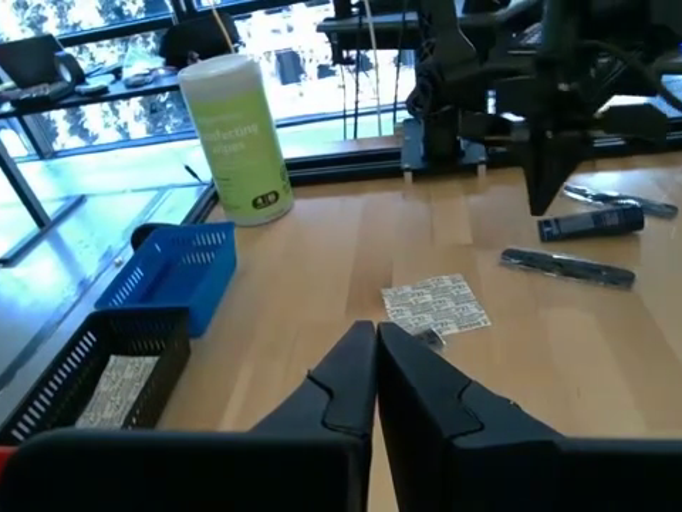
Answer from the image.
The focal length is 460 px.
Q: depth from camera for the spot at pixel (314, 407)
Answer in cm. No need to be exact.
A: Approximately 6 centimetres.
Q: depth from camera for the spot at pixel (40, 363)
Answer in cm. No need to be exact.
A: Approximately 183 centimetres.
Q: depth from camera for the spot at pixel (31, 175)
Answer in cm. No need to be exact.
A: Approximately 369 centimetres.
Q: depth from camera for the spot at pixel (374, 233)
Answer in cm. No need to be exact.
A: Approximately 60 centimetres.
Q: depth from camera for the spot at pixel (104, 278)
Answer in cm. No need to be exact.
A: Approximately 227 centimetres.
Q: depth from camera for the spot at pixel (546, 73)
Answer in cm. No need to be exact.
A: Approximately 40 centimetres.
